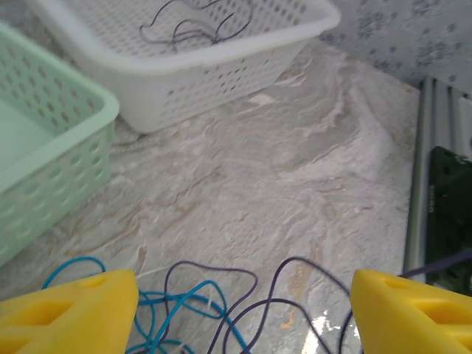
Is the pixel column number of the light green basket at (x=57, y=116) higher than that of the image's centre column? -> no
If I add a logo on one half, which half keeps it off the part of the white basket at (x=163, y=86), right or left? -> right
